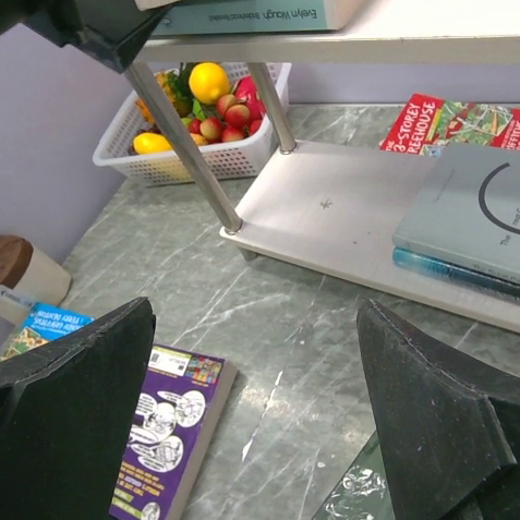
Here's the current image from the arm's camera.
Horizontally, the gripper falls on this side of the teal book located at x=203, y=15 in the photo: right
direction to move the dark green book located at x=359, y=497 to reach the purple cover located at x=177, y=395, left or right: left
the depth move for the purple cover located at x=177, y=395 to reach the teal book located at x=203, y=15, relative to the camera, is closer
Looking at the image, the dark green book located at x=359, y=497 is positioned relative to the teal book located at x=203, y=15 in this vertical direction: down.
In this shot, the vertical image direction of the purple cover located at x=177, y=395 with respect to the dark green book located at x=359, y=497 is up.
